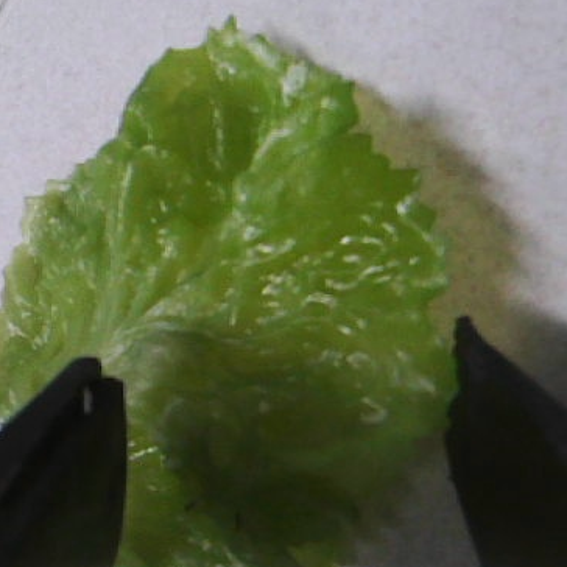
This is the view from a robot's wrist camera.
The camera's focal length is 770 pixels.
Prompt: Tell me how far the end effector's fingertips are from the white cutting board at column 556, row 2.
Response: 8.5 cm.

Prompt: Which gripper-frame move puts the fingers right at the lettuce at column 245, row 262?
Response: 0.7 cm to the left; 1.4 cm up; 2.2 cm forward.

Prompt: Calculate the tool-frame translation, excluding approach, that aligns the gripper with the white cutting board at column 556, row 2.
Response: 4.8 cm to the right; 5.5 cm up.

